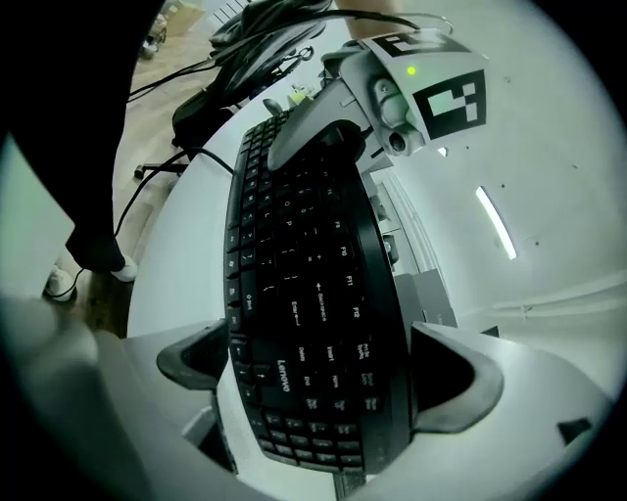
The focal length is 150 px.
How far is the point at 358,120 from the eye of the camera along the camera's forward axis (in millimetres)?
115

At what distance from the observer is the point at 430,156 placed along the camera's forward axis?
2.96 m

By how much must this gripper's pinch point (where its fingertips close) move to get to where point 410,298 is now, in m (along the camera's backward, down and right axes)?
(-0.345, 0.118, 0.342)

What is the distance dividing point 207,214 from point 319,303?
15.3 cm

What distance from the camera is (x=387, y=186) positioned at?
3.61 m

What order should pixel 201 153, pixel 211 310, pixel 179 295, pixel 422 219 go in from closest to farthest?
pixel 179 295, pixel 211 310, pixel 201 153, pixel 422 219

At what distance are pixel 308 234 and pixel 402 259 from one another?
3.67 meters

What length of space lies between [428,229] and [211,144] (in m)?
3.80

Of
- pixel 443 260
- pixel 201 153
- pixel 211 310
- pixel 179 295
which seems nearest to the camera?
pixel 179 295

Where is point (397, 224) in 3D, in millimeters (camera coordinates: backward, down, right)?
(-3267, -616, 1973)

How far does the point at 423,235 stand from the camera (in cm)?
287.4

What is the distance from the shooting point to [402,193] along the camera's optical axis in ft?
10.98

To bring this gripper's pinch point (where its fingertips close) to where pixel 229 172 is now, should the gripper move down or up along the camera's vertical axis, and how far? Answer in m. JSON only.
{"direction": "up", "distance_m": 0.167}

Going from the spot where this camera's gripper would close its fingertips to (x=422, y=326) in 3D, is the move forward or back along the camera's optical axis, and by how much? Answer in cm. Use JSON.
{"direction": "back", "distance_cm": 4.5}

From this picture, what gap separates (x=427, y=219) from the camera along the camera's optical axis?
2.88m

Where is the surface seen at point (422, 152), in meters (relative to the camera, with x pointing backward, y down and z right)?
(-3.121, -2.726, 2.983)

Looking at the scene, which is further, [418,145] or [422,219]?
[422,219]

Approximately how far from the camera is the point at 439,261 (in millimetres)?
2544

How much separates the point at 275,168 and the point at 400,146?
12.7 cm

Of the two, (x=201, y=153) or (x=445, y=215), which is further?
(x=445, y=215)

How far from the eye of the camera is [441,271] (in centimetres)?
247.8

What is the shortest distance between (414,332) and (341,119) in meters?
0.18

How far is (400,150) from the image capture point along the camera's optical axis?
0.391ft

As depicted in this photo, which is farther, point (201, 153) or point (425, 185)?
point (425, 185)

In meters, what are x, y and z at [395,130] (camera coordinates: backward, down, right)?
(-0.110, -0.116, 0.078)

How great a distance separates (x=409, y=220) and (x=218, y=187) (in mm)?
3904

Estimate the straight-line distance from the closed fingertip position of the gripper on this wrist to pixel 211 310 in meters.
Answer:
0.09
